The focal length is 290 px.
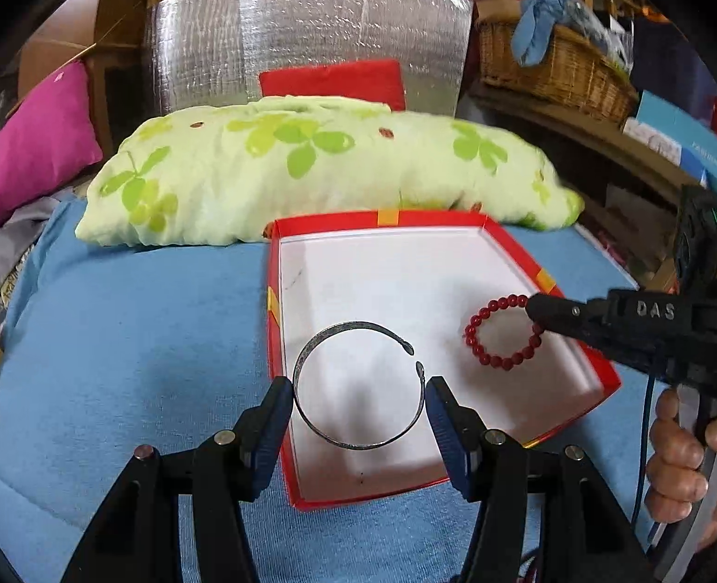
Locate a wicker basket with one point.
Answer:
[556, 69]

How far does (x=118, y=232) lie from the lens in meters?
0.25

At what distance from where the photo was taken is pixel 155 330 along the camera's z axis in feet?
0.68

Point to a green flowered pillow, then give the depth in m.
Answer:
[310, 167], 0.285 m

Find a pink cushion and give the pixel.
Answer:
(36,139)

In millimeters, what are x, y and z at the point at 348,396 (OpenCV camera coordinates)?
(-7, 68, 176)

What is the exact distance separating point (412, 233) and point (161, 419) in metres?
0.31

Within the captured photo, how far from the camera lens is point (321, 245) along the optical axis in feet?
0.98

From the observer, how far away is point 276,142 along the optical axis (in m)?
0.27

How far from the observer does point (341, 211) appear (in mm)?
318

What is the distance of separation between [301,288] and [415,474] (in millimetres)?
176

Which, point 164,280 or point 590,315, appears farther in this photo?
point 164,280

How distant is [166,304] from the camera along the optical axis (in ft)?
0.76

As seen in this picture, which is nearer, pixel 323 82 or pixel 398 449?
pixel 398 449

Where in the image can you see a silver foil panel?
[301, 42]

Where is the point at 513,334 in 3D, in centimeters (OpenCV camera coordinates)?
(13.6, 3.6, 22.2)

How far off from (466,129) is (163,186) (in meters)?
0.39

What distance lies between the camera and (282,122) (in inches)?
11.06

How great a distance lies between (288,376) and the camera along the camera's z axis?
18.2cm

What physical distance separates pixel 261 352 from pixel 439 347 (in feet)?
0.44

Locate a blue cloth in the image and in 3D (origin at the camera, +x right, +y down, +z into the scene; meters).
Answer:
(124, 316), at (-0.234, 0.020, 0.214)
